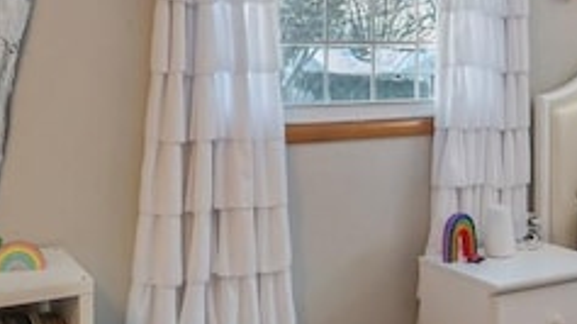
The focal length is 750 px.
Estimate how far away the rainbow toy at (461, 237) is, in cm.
245.5
